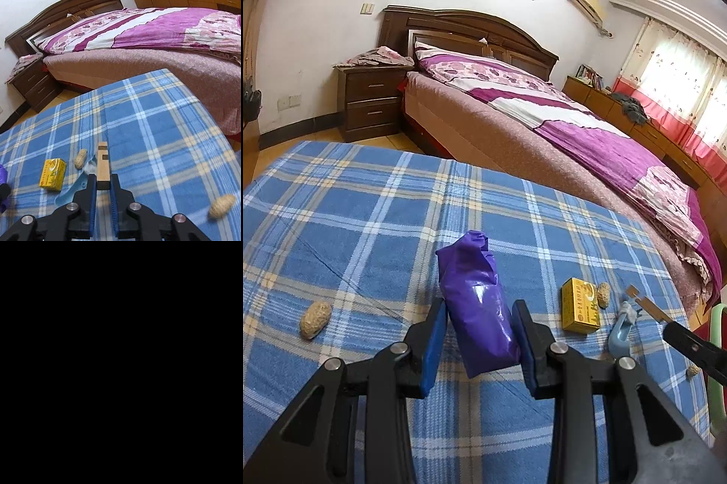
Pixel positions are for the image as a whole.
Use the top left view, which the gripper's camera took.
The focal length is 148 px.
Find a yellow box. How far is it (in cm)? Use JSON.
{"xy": [52, 175], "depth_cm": 17.6}
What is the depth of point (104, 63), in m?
0.749
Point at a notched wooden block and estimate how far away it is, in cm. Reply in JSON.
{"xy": [102, 165], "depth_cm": 13.2}
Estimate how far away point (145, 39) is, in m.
0.563
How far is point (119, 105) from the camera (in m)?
0.234
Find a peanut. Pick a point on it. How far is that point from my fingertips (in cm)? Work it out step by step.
Where the fingertips would meet: at (103, 181), depth ~ 12.9 cm
Peanut: at (80, 159), depth ~ 19.0 cm
Ahead = object depth - fingertip depth = 19.0 - 12.9 = 6.1 cm
Right of the fingertips ~ -2.9 cm
Down from the fingertips ~ -1.3 cm
Distance = sqrt(ahead**2 + right**2 + down**2) = sqrt(6.1**2 + (-2.9)**2 + (-1.3)**2) = 6.9 cm
